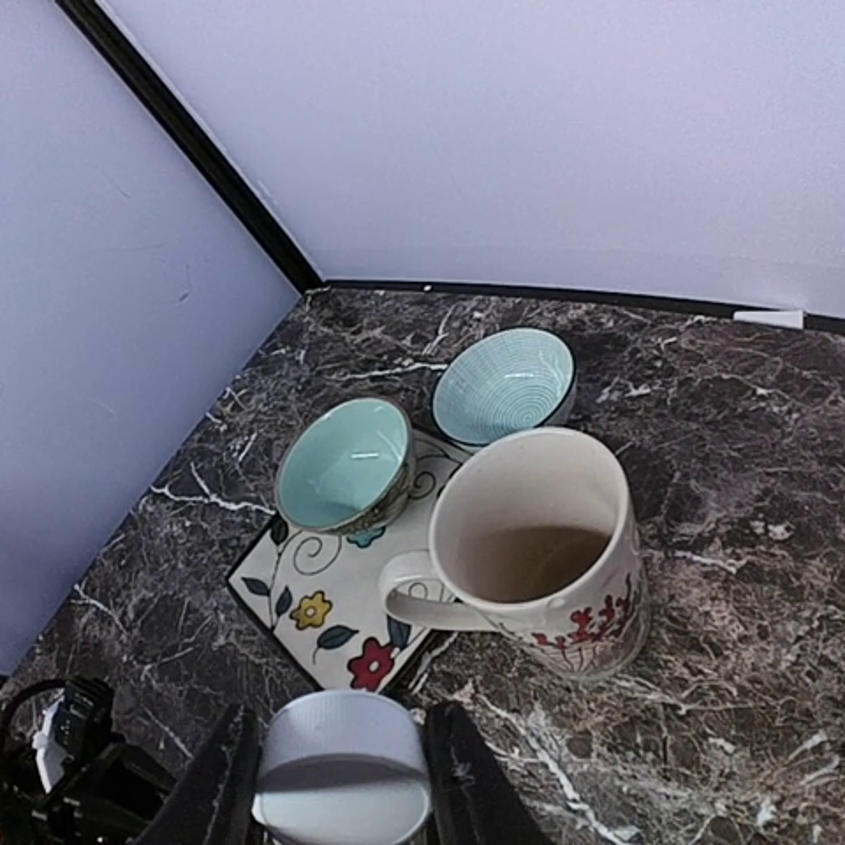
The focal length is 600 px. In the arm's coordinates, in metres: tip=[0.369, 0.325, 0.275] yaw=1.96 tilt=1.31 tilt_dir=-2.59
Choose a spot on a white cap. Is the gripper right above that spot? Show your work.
White cap: pixel (344, 770)
Where the gripper would land: (343, 730)
Offset right in the picture ≈ 0.007 m
Offset up in the picture ≈ -0.012 m
Picture right, in the arm's axes = (cos(yaw), sin(yaw)) = (cos(1.96), sin(1.96)) = (-0.379, 0.925)
Picture up, in the arm's axes = (-sin(yaw), cos(yaw)) = (-0.925, -0.379)
Move = offset right * picture right + offset up * picture up = 0.007 * (-0.379, 0.925) + (-0.012) * (-0.925, -0.379) = (0.008, 0.011) m
Target = tip + move = (0.369, 0.325) + (0.008, 0.011) = (0.377, 0.336) m
Distance to move = sqrt(0.008^2 + 0.011^2) = 0.014 m
Lined up (within 0.02 m)? 0.014 < 0.02, so yes
